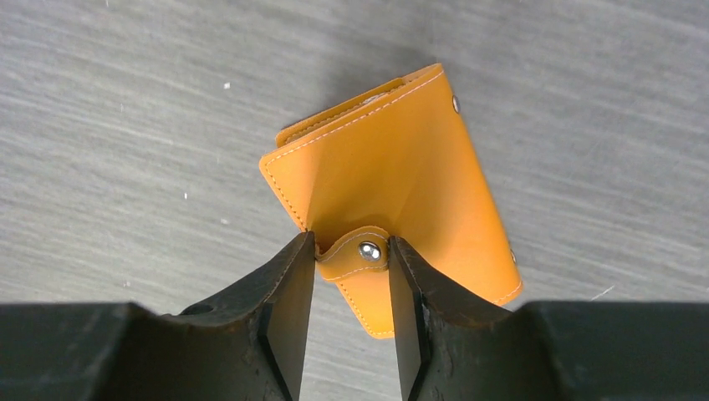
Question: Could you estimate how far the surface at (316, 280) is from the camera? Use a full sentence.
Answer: The estimated depth of the surface at (316, 280) from the camera is 18.6 cm.

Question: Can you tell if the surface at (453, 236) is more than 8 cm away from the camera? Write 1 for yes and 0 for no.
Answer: 1

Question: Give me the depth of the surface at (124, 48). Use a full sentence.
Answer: The surface at (124, 48) has a depth from the camera of 14.6 cm.

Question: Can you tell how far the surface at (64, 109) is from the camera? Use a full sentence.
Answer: The depth of the surface at (64, 109) is 16.0 cm.

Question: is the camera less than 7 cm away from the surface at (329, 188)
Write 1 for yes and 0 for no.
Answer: 0

